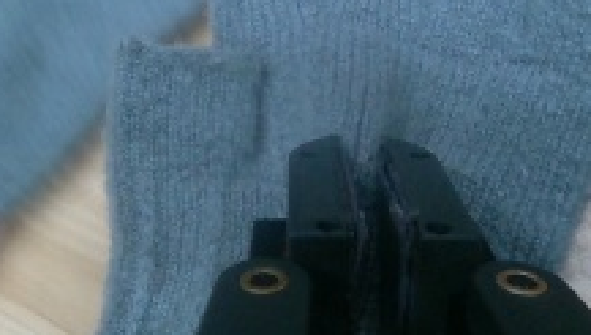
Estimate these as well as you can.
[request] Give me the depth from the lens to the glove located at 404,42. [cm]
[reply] 11.0
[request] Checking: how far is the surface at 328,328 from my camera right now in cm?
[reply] 7.5
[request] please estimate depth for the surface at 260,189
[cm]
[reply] 10.8
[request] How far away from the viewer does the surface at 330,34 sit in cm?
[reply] 11.0
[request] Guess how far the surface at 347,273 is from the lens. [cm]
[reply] 7.4
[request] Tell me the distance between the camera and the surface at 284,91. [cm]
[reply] 10.8
